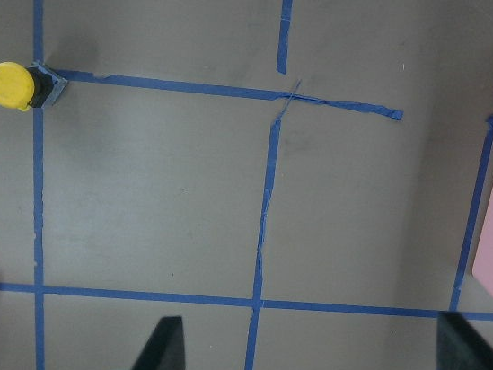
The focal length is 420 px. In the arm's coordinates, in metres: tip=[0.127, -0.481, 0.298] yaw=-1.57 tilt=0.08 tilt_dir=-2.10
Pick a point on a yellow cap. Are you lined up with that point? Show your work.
Yellow cap: pixel (10, 82)
Spot straight below the gripper: (271, 187)
Offset right in the picture ≈ -0.220 m
Offset up in the picture ≈ 0.112 m
Picture right, in the arm's axes = (cos(yaw), sin(yaw)) = (cos(-1.57), sin(-1.57)) = (0.001, -1.000)
Picture up, in the arm's axes = (-sin(yaw), cos(yaw)) = (1.000, 0.001)
Move = offset right · picture right + offset up · picture up = -0.220 · (0.001, -1.000) + 0.112 · (1.000, 0.001) = (0.112, 0.220) m
New position = tip + move = (0.127, -0.481) + (0.112, 0.220) = (0.239, -0.261) m
Distance to move = √(0.112² + 0.220²) = 0.247 m
Lined up (within 0.02 m)? 0.247 ≥ 0.02, so no
